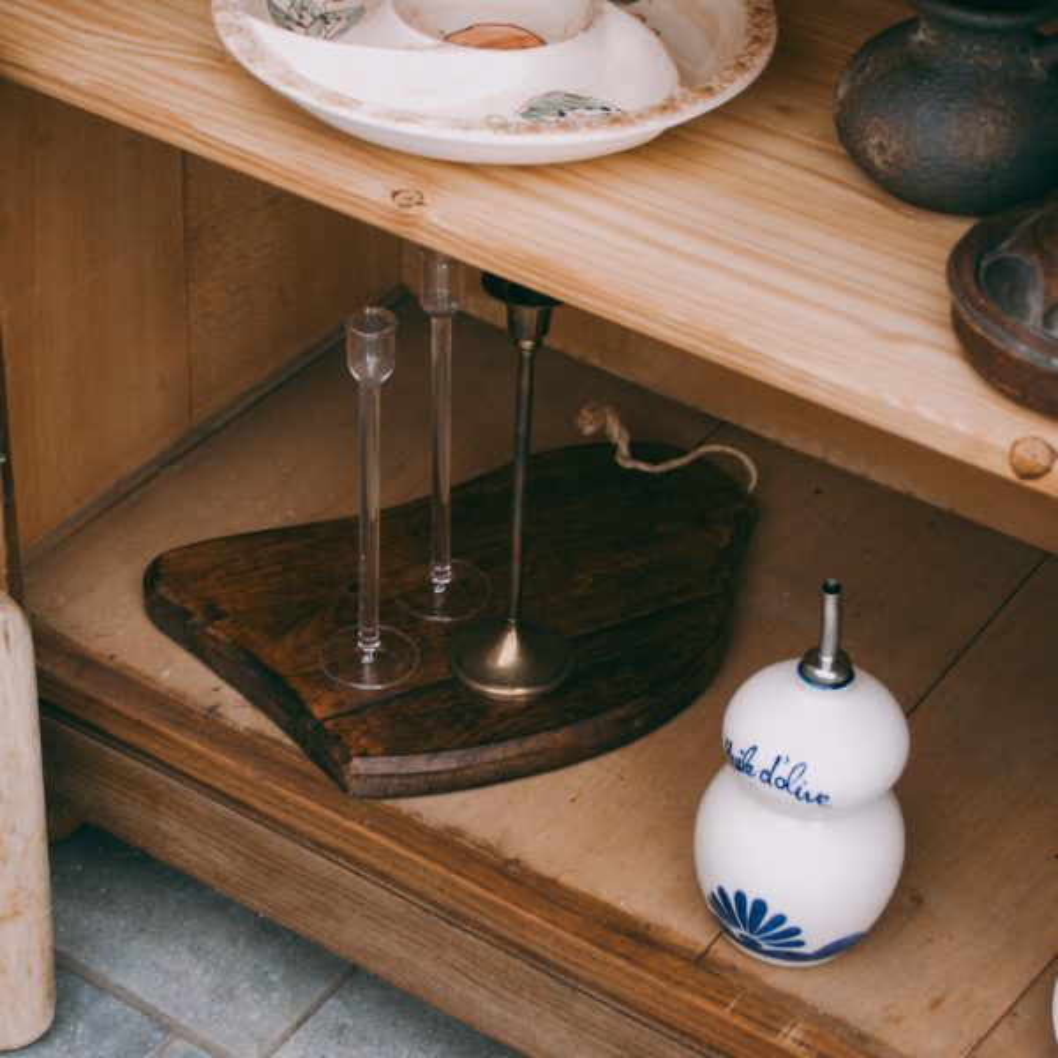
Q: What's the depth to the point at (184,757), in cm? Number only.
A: 164.9
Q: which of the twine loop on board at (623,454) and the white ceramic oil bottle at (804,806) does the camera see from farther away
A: twine loop on board
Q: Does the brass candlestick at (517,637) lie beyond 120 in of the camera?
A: No
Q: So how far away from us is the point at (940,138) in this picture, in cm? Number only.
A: 135.7
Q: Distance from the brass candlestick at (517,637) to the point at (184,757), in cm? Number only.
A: 19.2
